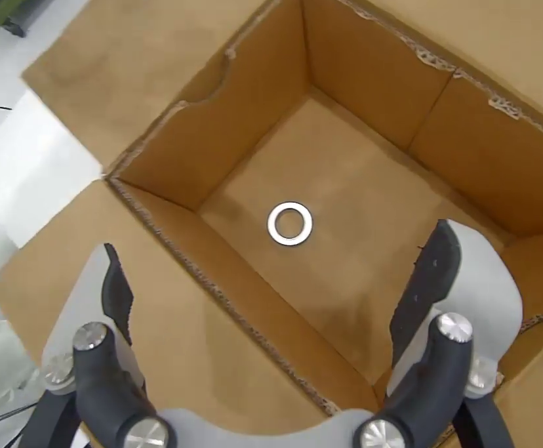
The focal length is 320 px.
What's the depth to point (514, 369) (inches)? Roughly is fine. About 7 inches.
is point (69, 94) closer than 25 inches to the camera Yes.
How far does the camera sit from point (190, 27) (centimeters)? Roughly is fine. Roughly 25 centimeters from the viewpoint.
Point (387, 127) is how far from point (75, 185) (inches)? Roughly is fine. About 16 inches, straight-line.
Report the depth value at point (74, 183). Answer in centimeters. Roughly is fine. Close to 43 centimeters.
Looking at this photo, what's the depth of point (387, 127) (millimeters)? Maybe 333 millimeters.
